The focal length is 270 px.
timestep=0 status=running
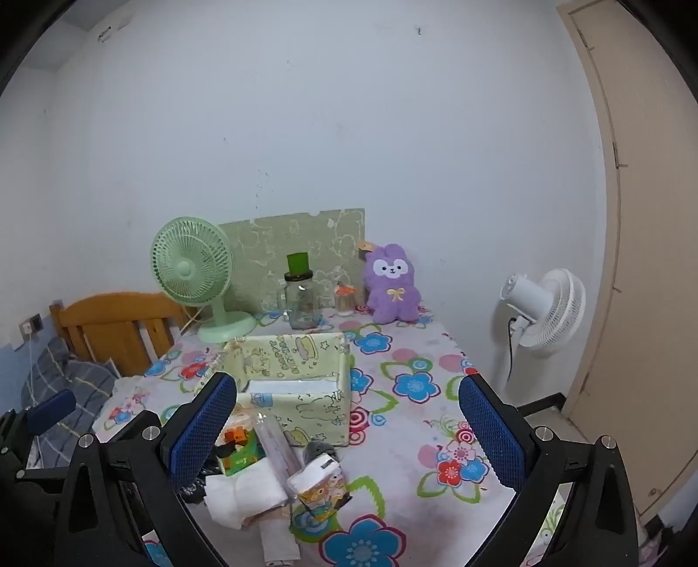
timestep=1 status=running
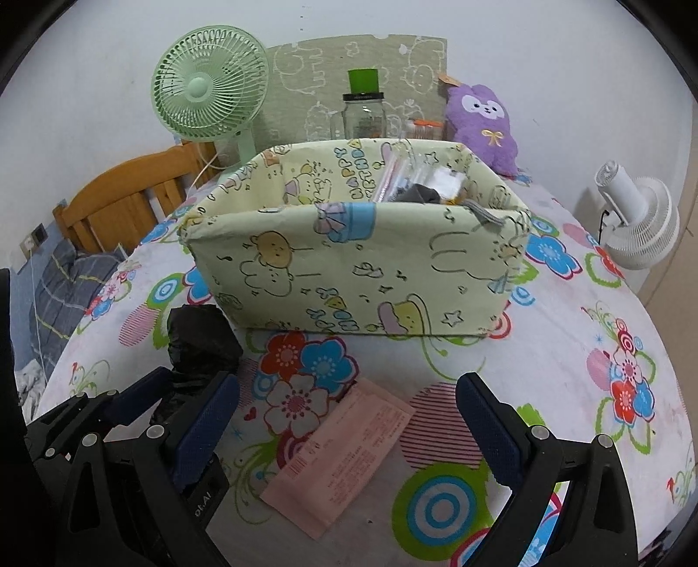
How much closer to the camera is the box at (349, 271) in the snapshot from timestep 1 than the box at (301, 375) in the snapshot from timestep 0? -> 30.1 cm
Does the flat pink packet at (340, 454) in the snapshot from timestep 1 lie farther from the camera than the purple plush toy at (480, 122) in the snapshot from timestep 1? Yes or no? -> no
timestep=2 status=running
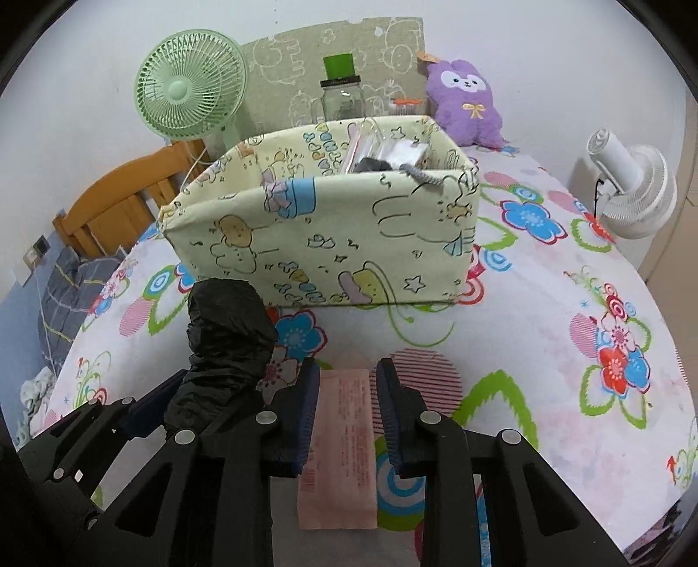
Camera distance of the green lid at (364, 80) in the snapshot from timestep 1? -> 33.8 cm
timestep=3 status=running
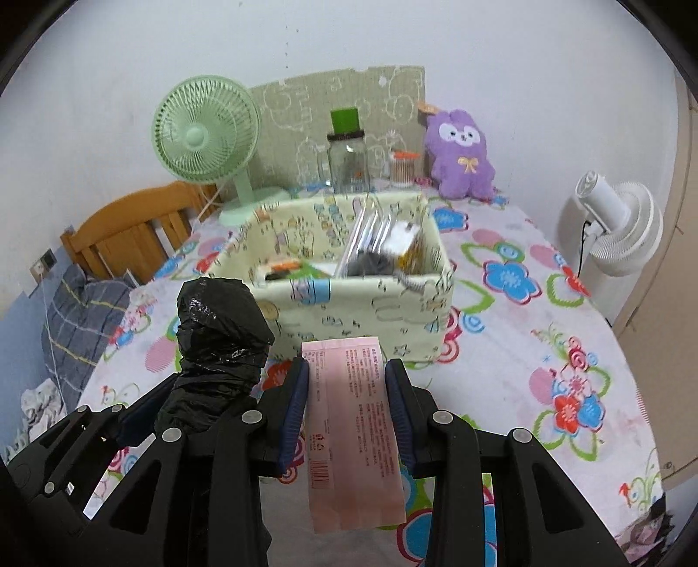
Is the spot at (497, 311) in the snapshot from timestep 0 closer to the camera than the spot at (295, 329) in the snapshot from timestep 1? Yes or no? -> no
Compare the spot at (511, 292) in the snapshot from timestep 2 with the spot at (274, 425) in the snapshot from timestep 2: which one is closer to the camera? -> the spot at (274, 425) in the snapshot from timestep 2
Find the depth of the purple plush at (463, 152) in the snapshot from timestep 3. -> 43.5 cm
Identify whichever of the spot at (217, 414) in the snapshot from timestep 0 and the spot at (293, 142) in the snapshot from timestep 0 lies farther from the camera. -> the spot at (293, 142) in the snapshot from timestep 0
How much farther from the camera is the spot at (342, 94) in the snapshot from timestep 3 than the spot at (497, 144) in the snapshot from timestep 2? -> 9.2 cm
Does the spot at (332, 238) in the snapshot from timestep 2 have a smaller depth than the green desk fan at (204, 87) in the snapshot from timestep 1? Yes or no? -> yes
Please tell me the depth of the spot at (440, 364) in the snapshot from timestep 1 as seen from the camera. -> 16.4 cm
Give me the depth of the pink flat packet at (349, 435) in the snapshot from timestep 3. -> 10.6 cm
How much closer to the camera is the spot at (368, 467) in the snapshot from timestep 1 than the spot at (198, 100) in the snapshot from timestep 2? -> 16.8 cm
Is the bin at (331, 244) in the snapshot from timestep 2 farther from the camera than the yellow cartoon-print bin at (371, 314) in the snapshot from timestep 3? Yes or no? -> no
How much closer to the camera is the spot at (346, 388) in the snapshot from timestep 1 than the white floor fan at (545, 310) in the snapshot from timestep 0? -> 46.6 cm
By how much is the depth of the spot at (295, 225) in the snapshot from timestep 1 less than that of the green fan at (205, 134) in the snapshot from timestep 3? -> 21.9 cm
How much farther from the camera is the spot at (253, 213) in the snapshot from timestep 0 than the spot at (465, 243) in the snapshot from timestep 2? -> 56.7 cm
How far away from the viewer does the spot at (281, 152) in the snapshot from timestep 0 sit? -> 65.1 cm
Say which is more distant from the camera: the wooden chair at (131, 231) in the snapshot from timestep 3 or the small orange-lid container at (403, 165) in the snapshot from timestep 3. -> the wooden chair
